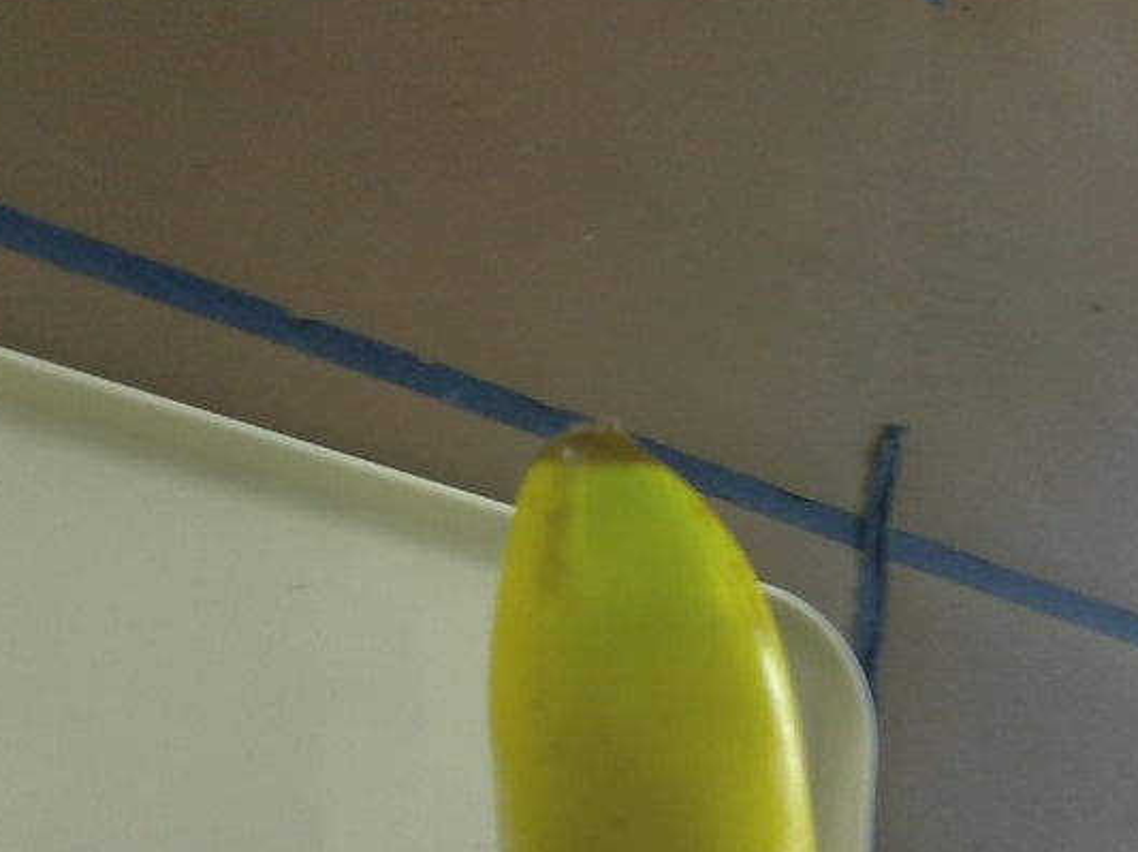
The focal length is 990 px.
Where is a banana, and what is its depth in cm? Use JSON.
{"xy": [656, 831], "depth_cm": 10.3}
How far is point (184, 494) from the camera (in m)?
0.22
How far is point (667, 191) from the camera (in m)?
0.29
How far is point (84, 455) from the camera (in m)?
0.21
